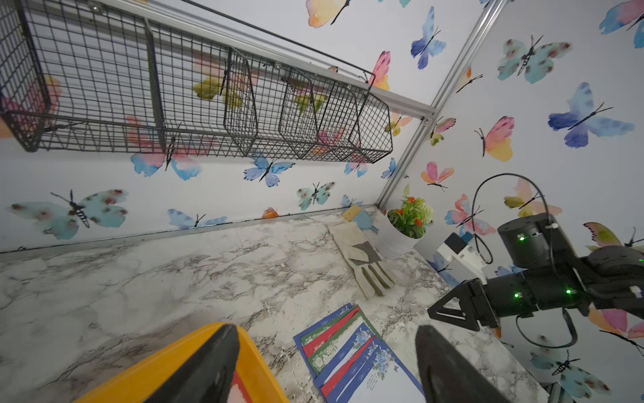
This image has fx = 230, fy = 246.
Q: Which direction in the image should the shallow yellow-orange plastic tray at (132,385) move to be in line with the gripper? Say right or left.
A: right
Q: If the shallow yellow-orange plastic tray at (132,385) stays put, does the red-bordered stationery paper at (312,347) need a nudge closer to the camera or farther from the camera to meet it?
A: closer
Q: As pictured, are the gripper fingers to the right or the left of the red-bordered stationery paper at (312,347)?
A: right
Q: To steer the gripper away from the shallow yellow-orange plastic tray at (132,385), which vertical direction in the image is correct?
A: up
